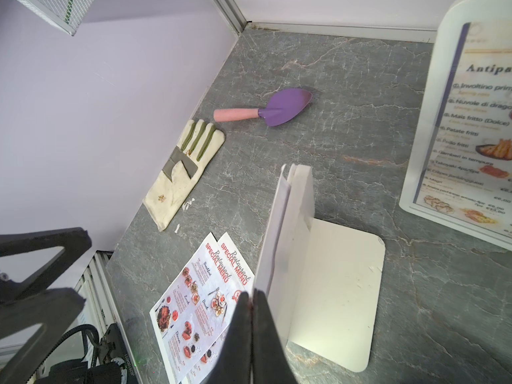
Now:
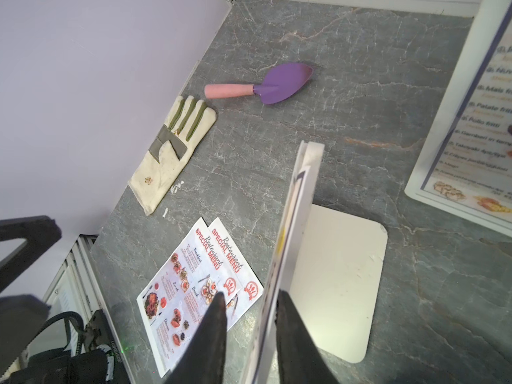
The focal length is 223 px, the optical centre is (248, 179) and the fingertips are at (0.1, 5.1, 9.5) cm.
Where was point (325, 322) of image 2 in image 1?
[328, 332]
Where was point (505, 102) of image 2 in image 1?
[469, 127]
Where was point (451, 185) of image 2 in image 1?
[439, 198]
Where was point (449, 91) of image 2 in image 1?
[422, 118]
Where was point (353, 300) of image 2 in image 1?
[354, 310]
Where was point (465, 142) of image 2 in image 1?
[443, 160]
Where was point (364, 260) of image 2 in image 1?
[363, 271]
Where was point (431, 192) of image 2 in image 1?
[422, 205]
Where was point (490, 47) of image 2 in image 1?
[447, 84]
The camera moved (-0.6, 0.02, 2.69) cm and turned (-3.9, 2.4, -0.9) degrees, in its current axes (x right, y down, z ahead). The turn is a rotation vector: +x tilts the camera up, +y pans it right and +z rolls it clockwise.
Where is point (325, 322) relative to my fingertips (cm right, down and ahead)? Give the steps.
Match in image 1: (328, 332)
Lens distortion: small, but non-square pixels can throw off triangulation
Depth by eye: about 26.4 cm
Right of the camera: about 9.1 cm
Down from the camera: about 15.7 cm
Offset = (right, down, depth) - fingertips = (9.1, 15.7, 26.4) - (0.1, 5.1, 9.5) = (9.0, 10.6, 16.9) cm
Between the fingers? no
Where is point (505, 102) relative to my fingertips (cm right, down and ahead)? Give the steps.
Match in image 1: (469, 127)
Lens distortion: small
Without the rotation = (469, 127) rotated by (3.9, -2.4, 0.9) degrees = (456, 116)
Disparity in x = 456 - 505 = -49 px
Pixels from centre = 456 - 248 = 208 px
Depth = (focal length * move right - pixels from centre * move ahead) / disparity = (223 * (-0.6) - 208 * 2.69) / (-49) = (-133.8 - 559.52) / (-49) = -693.32 / (-49) = 14.1 cm
Right of the camera: about 16.3 cm
Down from the camera: about -4.5 cm
Offset = (right, down, depth) - fingertips = (16.3, -4.5, 14.1) - (0.1, 5.1, 9.5) = (16.2, -9.6, 4.6) cm
Between the fingers? no
